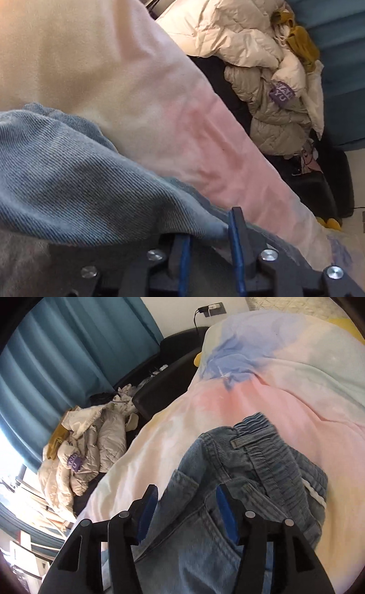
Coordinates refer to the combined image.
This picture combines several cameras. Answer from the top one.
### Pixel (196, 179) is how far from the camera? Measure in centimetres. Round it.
22 centimetres

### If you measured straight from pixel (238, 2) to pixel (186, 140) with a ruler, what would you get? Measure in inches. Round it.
26 inches

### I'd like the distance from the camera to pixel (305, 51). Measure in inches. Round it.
28 inches

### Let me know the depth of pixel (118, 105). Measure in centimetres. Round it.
17 centimetres

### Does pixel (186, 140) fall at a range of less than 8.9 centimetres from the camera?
no

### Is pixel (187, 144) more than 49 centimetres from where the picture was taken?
no

